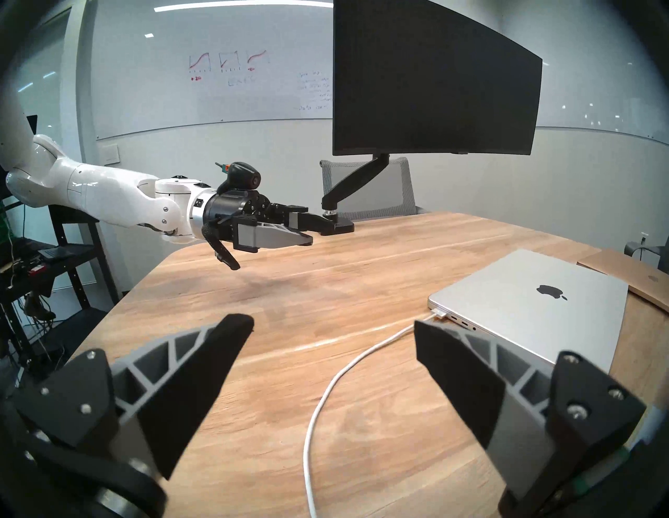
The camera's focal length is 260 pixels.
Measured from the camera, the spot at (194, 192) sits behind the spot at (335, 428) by 171 mm.
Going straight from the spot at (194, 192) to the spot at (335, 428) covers 355 mm.
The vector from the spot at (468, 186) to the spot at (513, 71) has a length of 1836 mm.
